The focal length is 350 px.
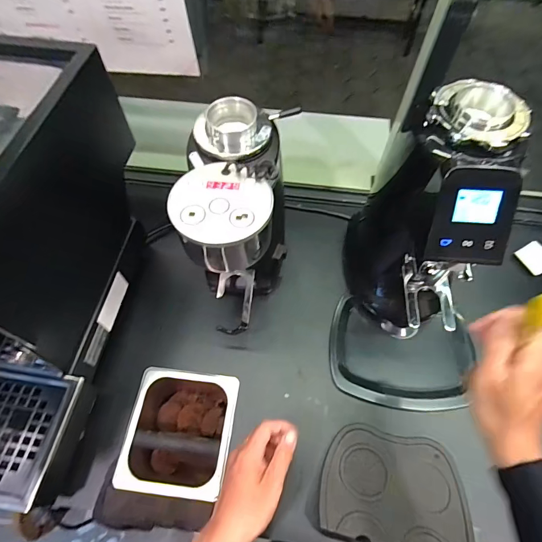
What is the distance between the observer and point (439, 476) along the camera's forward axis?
0.515m

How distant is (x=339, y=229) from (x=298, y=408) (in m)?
0.351

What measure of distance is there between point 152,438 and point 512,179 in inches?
23.65

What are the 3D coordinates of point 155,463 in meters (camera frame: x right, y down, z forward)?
(-0.199, 0.330, 0.604)

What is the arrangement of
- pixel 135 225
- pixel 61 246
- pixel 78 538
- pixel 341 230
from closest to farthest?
pixel 61 246 < pixel 135 225 < pixel 341 230 < pixel 78 538

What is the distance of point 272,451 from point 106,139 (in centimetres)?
47.1

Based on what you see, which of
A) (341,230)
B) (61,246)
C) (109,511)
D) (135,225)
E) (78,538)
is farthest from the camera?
(78,538)

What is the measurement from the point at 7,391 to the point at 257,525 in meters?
0.385

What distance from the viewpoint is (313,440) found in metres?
0.550

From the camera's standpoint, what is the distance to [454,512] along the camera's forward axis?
48.9 centimetres

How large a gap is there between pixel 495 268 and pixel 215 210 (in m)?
0.592

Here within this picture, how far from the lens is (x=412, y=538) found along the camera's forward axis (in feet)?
1.549

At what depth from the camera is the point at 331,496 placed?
497mm

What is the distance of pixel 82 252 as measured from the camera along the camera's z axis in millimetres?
508

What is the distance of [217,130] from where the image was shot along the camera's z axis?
452mm

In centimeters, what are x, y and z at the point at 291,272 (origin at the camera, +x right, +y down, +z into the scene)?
(4.0, 0.3, 69.9)

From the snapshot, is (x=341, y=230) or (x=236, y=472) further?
(x=341, y=230)

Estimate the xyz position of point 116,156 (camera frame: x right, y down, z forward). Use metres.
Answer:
(-0.226, -0.168, 0.516)

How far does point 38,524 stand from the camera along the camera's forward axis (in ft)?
1.796

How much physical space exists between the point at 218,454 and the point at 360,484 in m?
0.212

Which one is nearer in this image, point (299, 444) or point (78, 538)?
point (299, 444)

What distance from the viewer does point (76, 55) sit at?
402 mm

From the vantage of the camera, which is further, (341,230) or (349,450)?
(341,230)
